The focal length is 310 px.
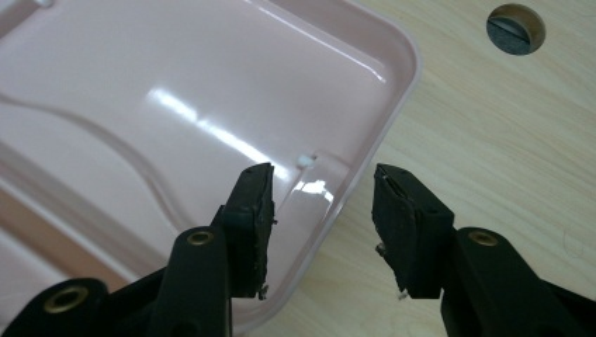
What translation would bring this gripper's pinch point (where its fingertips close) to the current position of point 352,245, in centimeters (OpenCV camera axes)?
(3.2, 5.1, 11.5)

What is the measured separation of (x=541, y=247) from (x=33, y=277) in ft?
1.223

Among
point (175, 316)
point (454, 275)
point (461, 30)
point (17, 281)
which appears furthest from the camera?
point (461, 30)

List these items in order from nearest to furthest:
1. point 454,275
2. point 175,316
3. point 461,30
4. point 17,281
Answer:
point 175,316
point 454,275
point 17,281
point 461,30

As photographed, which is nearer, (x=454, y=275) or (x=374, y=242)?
(x=454, y=275)

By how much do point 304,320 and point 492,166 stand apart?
7.33 inches

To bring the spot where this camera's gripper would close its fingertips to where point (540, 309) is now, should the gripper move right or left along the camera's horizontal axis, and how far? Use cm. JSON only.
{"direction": "right", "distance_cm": 3.1}

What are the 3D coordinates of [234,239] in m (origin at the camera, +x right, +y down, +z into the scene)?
(-0.016, 0.017, 0.075)

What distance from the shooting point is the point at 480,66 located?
0.836 ft

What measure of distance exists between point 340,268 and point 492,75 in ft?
0.665

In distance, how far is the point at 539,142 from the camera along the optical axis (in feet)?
0.792

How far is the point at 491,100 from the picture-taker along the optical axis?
0.249 m

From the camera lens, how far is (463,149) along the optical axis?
0.791 ft

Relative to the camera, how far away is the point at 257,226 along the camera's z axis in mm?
76

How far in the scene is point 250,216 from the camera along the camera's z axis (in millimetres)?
74

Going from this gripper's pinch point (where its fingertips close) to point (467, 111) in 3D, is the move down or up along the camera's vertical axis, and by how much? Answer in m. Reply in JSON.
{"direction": "up", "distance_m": 0.052}

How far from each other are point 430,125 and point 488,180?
61mm

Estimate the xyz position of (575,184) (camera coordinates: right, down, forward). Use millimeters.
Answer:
(215, 13, 234)

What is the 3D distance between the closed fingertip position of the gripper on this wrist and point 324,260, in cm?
13.0

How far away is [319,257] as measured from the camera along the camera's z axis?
0.744ft

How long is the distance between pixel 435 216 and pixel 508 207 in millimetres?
207

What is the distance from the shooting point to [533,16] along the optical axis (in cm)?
26.6

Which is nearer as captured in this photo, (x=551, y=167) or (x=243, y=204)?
(x=243, y=204)

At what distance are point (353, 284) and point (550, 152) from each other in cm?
18.7

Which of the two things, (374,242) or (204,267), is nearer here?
(204,267)

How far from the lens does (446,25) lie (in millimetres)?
262

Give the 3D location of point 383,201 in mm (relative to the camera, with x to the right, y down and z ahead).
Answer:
(26, 10, 92)
